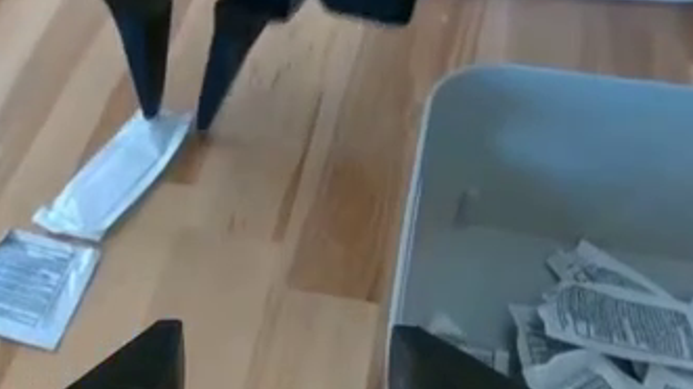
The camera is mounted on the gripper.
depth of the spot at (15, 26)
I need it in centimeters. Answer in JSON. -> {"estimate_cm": 38.1}
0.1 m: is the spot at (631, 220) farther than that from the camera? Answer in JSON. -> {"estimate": true}
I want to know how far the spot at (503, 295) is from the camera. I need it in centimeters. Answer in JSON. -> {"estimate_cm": 27.5}
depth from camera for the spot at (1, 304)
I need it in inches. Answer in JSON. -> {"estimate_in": 10.2}
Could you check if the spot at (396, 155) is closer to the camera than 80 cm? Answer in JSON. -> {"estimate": true}
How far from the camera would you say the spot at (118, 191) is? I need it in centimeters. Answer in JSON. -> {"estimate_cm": 30.0}
